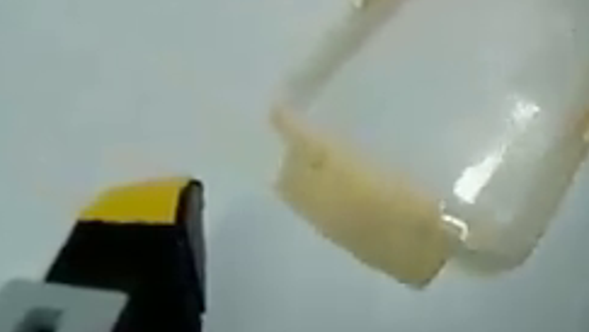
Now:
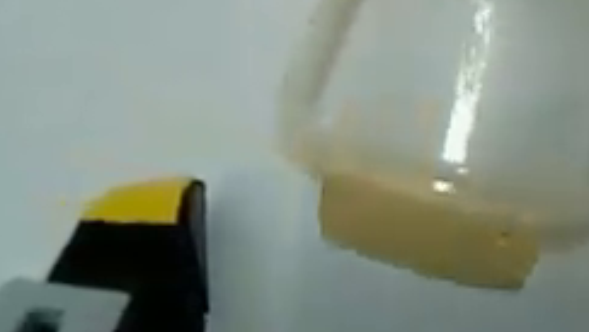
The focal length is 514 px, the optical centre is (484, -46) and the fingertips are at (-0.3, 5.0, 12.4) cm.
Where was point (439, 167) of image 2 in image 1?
[395, 169]
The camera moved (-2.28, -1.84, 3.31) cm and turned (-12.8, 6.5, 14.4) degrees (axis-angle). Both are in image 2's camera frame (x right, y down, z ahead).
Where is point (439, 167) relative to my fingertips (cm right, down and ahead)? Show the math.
Match in image 1: (395, 169)
Lens distortion: large, but it has little effect on this depth
With the camera's turn undone = (395, 169) rotated by (12.8, -6.5, -14.4) degrees = (382, 69)
Shift in y = 69 − 167 = -98 px
Pixels from centre = 69 − (-46) = 115 px
Depth = (focal length × move down − pixels from centre × move ahead) / shift = (514 × (-1.84) − 115 × 3.31) / (-98) = (-945.76 − 380.65) / (-98) = -1326.41 / (-98) = 13.5 cm
Right of the camera ≈ -1.3 cm
Down from the camera ≈ 6.0 cm
Offset = (right, down, depth) − fingertips = (-1.3, 6.0, 13.5) − (-0.3, 5.0, 12.4) = (-1.0, 1.0, 1.1) cm
Between the fingers? maybe
